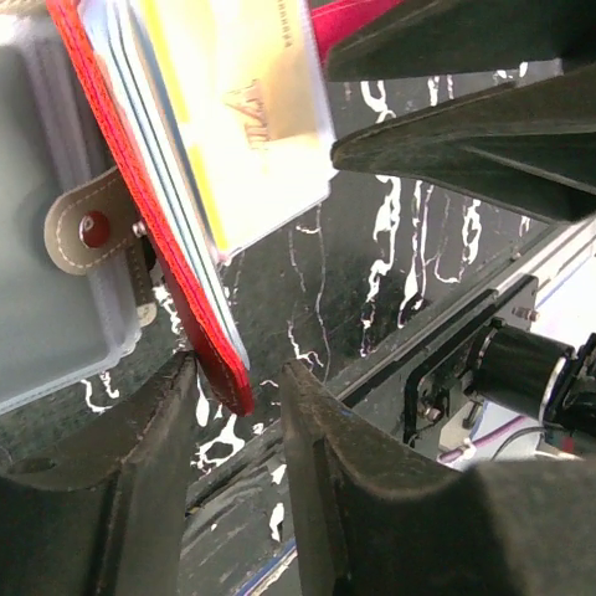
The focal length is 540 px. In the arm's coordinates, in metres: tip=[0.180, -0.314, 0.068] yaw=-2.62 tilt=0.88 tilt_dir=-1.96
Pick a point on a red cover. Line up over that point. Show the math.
Red cover: pixel (230, 390)
Going straight down, the gripper lands at: (129, 311)
Error right in the image ≈ -0.012 m (measured parallel to the ground, though from here the point appears right of the landing spot)
Error up in the image ≈ 0.002 m
Image right, in the arm's axes = (cos(yaw), sin(yaw)) = (cos(-2.62), sin(-2.62)) = (-0.867, -0.498)
Image up, in the arm's axes = (-sin(yaw), cos(yaw)) = (0.498, -0.867)
Move = error right · image right + error up · image up = -0.012 · (-0.867, -0.498) + 0.002 · (0.498, -0.867) = (0.011, 0.004) m
Goal = tip + move = (0.180, -0.314) + (0.011, 0.004) = (0.191, -0.310) m
Length of the move = √(0.011² + 0.004²) = 0.012 m
Lined up to begin with (within 0.02 m)? 0.012 < 0.02, so yes
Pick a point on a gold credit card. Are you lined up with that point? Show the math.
Gold credit card: pixel (234, 55)
Going straight down, the gripper lands at: (129, 311)
Error right in the image ≈ 0.032 m
Error up in the image ≈ 0.082 m
Image right, in the arm's axes = (cos(yaw), sin(yaw)) = (cos(-2.62), sin(-2.62)) = (-0.867, -0.498)
Image up, in the arm's axes = (-sin(yaw), cos(yaw)) = (0.498, -0.867)
Move = error right · image right + error up · image up = 0.032 · (-0.867, -0.498) + 0.082 · (0.498, -0.867) = (0.013, -0.087) m
Goal = tip + move = (0.180, -0.314) + (0.013, -0.087) = (0.193, -0.401) m
Length of the move = √(0.013² + (-0.087)²) = 0.088 m
Lined up (within 0.02 m)? 0.088 ≥ 0.02, so no
